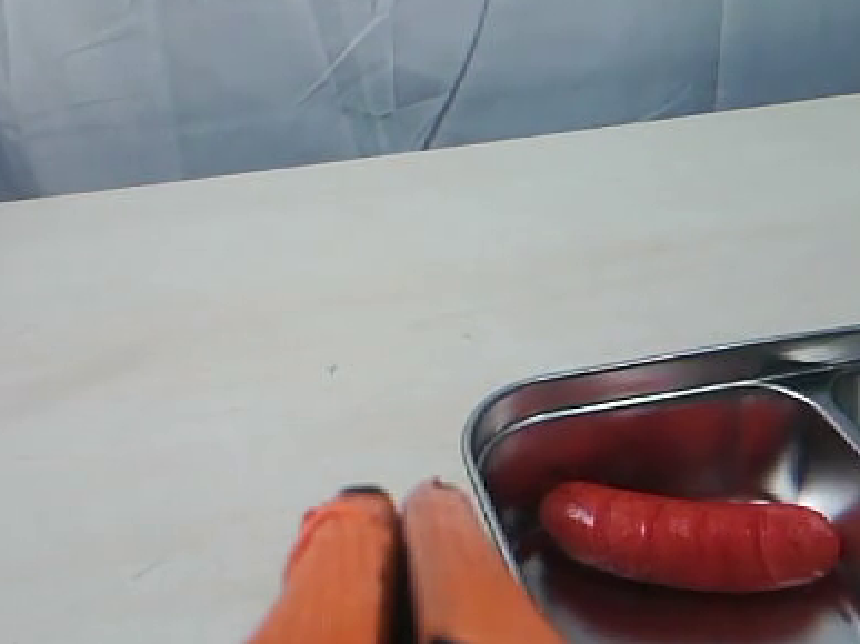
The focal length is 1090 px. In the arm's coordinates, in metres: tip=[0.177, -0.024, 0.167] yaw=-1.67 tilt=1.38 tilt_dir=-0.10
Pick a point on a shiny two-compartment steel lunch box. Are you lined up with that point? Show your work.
Shiny two-compartment steel lunch box: at (636, 394)
Spot straight below the gripper: below the picture
Error right in the picture ≈ 0.082 m
Error up in the picture ≈ 0.213 m
Picture right, in the arm's axes = (cos(yaw), sin(yaw)) = (cos(-1.67), sin(-1.67)) = (-0.099, -0.995)
Picture up, in the arm's axes = (-sin(yaw), cos(yaw)) = (0.995, -0.099)
Move = error right × picture right + error up × picture up = 0.082 × (-0.099, -0.995) + 0.213 × (0.995, -0.099) = (0.204, -0.103) m
New position = tip + move = (0.177, -0.024) + (0.204, -0.103) = (0.381, -0.127) m
Length of the move = √(0.204² + (-0.103)²) = 0.229 m
Lined up (within 0.02 m)? 0.229 ≥ 0.02, so no
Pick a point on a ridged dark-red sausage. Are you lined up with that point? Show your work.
Ridged dark-red sausage: at (692, 538)
Spot straight below the gripper: below the picture
Error right in the picture ≈ 0.095 m
Error up in the picture ≈ 0.170 m
Picture right, in the arm's axes = (cos(yaw), sin(yaw)) = (cos(-1.67), sin(-1.67)) = (-0.099, -0.995)
Picture up, in the arm's axes = (-sin(yaw), cos(yaw)) = (0.995, -0.099)
Move = error right × picture right + error up × picture up = 0.095 × (-0.099, -0.995) + 0.170 × (0.995, -0.099) = (0.160, -0.111) m
New position = tip + move = (0.177, -0.024) + (0.160, -0.111) = (0.337, -0.135) m
Length of the move = √(0.160² + (-0.111)²) = 0.195 m
Lined up (within 0.02 m)? 0.195 ≥ 0.02, so no
